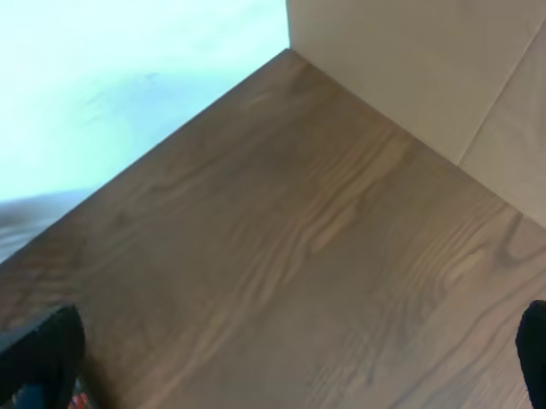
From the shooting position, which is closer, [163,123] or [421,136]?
[421,136]

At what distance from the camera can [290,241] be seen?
581 mm

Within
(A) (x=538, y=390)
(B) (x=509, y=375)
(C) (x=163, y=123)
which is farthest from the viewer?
(C) (x=163, y=123)

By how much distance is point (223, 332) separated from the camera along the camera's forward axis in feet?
1.766

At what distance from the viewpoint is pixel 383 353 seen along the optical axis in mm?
494

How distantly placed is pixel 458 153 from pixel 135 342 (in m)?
0.574

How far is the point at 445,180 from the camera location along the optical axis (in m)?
0.588

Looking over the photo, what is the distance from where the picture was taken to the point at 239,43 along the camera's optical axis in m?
0.664

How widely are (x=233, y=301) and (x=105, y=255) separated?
23.1 centimetres

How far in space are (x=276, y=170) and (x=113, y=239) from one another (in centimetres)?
29.4

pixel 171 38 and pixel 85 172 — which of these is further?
pixel 85 172

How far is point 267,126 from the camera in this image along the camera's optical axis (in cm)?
68.2

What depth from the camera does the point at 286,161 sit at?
64.5cm

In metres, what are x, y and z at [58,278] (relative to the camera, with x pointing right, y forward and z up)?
(-0.339, 0.612, -0.119)

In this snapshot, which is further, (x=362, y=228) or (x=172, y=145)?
(x=172, y=145)

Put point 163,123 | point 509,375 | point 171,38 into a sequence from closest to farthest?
point 509,375 < point 171,38 < point 163,123

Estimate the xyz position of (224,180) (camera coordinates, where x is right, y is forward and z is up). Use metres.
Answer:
(-0.082, 0.647, 0.042)

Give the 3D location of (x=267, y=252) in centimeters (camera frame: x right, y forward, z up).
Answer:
(-0.7, 57.9, -7.5)

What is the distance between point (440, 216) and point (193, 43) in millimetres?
481

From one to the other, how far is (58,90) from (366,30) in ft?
1.461

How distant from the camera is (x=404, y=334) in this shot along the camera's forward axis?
19.67 inches

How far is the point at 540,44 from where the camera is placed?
366 mm

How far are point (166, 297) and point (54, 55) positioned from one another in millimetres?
358
